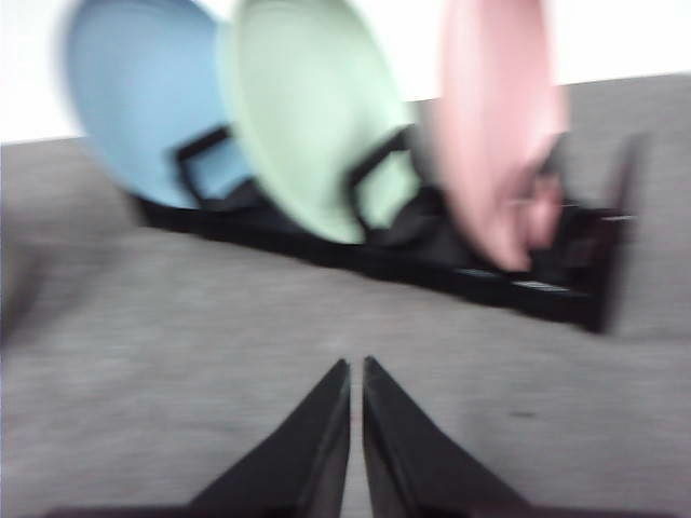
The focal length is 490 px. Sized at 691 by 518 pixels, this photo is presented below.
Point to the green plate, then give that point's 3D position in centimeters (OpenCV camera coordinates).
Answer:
(314, 120), at (-3.0, -10.4, 36.9)

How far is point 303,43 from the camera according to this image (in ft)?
1.18

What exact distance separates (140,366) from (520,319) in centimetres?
23.6

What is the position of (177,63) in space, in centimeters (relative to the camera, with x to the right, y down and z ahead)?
(-16.3, -17.9, 45.1)

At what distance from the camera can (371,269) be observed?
1.160ft

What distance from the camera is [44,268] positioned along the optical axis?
1.371 feet

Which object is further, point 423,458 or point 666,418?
point 666,418

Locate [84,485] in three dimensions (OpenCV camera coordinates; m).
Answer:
(-0.129, 0.109, 0.234)

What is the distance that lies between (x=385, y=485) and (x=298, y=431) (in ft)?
0.06

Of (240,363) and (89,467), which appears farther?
(240,363)

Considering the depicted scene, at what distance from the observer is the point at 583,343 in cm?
28.0

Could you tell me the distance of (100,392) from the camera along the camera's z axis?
0.29m

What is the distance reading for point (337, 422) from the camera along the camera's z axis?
3.46 inches

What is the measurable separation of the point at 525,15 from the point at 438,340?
0.706ft

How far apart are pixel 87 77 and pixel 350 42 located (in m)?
0.20

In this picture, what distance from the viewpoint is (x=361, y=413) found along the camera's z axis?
25.4 cm

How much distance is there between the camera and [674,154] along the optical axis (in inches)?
18.34

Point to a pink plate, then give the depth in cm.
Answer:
(497,130), 32.1 cm

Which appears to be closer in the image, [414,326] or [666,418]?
[666,418]
